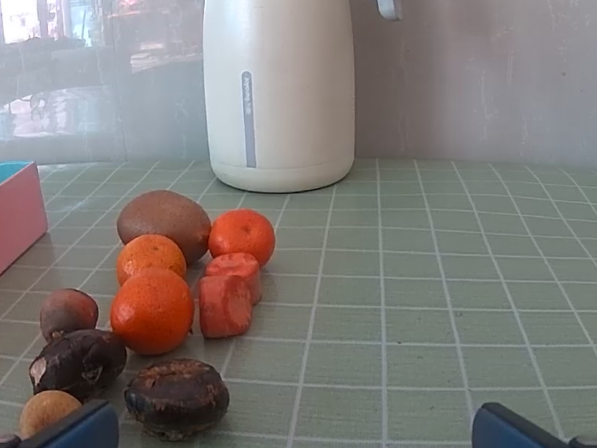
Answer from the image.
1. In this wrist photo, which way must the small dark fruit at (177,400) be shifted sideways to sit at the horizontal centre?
right
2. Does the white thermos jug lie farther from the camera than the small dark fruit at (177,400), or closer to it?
farther
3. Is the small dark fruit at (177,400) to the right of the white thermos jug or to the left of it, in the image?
left
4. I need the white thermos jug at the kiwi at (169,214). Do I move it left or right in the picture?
left
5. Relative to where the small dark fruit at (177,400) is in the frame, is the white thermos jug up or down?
up
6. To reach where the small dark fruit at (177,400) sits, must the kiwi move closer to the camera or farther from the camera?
closer
